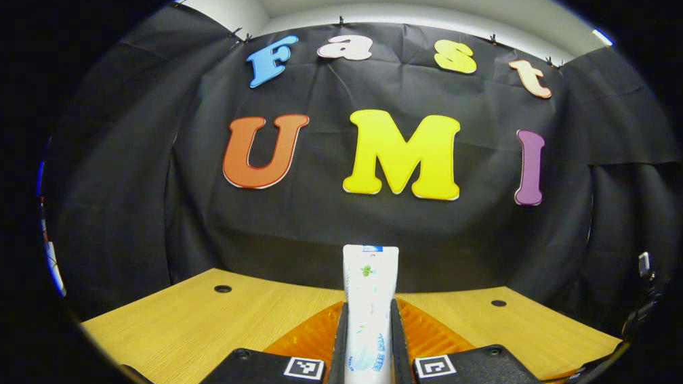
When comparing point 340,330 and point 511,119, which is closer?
point 340,330

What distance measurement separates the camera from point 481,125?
1.905 ft

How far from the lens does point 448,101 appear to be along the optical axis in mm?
610

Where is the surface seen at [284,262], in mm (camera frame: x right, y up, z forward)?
(-177, -236, 610)

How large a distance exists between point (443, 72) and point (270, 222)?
0.841 meters

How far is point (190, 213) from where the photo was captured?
644 mm

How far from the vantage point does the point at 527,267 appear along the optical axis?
500mm

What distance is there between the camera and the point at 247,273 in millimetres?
624

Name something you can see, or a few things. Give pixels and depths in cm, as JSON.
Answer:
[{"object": "toothpaste", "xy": [370, 317], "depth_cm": 11.3}, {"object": "desktop", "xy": [210, 317], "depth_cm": 32.1}]

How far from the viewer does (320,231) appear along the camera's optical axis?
60.3 centimetres

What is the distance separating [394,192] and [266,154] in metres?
0.418

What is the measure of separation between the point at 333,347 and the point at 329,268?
53.9 centimetres

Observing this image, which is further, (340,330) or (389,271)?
(389,271)

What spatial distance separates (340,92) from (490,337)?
2.884ft

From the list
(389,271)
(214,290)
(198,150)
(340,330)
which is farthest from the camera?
(198,150)

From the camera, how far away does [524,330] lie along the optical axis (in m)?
0.244

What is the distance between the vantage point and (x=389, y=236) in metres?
0.583

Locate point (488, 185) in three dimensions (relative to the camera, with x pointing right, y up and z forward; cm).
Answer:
(44.2, 3.3, 55.2)
